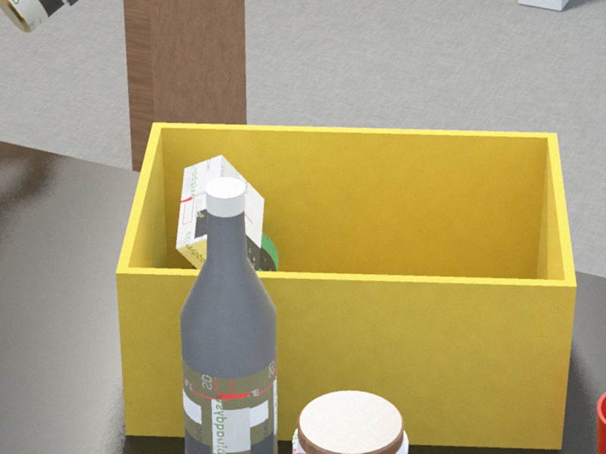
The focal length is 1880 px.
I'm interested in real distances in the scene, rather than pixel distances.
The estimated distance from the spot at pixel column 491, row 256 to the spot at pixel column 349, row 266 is 0.14 metres.
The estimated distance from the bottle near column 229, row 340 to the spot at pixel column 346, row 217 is 0.39 metres.
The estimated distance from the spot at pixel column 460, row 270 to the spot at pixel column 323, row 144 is 0.19 metres.
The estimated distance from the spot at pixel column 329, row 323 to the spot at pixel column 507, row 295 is 0.15 metres.
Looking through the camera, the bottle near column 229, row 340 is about 1.45 metres away.
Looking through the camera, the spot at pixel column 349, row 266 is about 1.85 metres away.
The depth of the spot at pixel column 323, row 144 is 1.77 metres.
